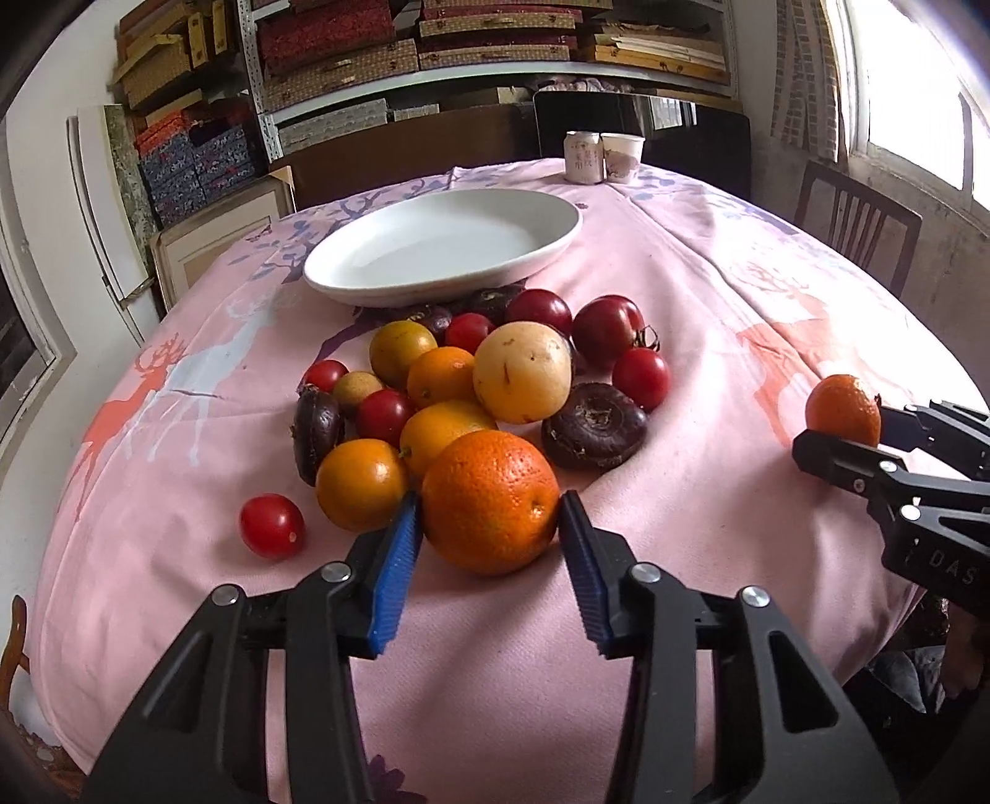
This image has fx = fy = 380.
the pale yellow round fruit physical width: 4.0 centimetres
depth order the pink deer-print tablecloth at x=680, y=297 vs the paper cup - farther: The paper cup
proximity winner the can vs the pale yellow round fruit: The pale yellow round fruit
